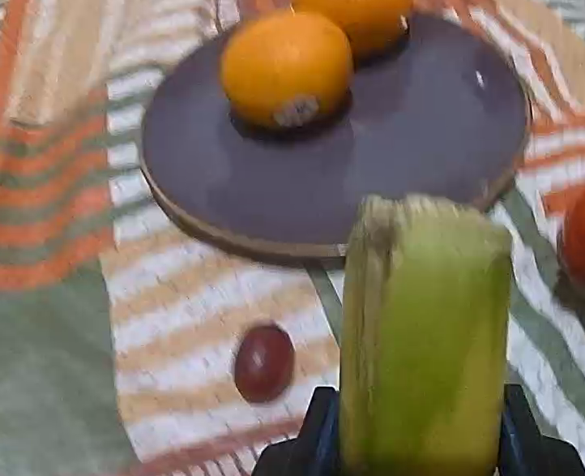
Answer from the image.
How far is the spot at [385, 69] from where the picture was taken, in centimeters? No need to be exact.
The depth is 27 centimeters.
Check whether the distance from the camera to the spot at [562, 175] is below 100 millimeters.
nope
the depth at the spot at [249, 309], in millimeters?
The camera is 186 millimeters from the spot at [249, 309].
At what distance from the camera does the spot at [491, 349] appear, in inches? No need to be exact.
I'd estimate 3 inches.
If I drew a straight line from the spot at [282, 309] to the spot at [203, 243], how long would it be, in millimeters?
Around 46 millimeters, point to point.
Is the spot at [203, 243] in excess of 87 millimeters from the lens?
yep
